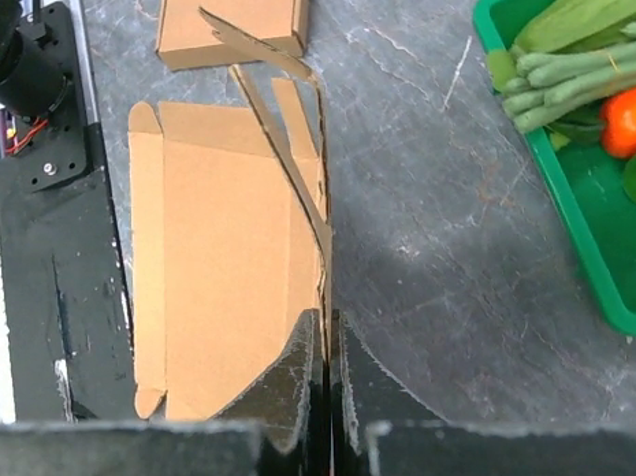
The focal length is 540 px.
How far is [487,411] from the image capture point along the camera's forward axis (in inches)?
13.87

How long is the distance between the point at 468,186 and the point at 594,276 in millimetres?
124

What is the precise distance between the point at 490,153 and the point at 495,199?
36 millimetres

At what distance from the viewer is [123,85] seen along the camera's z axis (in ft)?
1.68

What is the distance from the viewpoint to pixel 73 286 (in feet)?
1.52

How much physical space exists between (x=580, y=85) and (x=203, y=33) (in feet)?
1.01

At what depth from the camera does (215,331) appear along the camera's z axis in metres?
0.35

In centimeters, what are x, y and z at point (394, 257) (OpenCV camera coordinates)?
(5.7, 1.5, 39.8)

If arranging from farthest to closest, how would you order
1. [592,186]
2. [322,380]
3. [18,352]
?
[18,352] → [592,186] → [322,380]

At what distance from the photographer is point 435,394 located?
0.36 meters

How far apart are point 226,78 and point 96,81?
0.14m

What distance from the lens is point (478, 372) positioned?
1.183 ft

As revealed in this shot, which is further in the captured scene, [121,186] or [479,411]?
[121,186]

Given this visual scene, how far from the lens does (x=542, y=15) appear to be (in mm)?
369

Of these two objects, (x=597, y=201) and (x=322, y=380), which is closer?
(x=322, y=380)

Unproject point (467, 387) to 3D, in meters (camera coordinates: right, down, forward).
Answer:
(0.102, 0.103, 0.360)

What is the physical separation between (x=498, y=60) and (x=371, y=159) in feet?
0.40

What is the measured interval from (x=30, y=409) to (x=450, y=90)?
42.8cm

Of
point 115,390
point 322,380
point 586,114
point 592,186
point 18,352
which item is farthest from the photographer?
point 18,352

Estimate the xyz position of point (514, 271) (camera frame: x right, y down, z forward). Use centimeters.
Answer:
(13.9, 2.4, 37.2)

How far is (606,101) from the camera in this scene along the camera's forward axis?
35.2 cm

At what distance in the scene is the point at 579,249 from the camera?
30.7 cm

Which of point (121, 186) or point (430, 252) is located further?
point (121, 186)
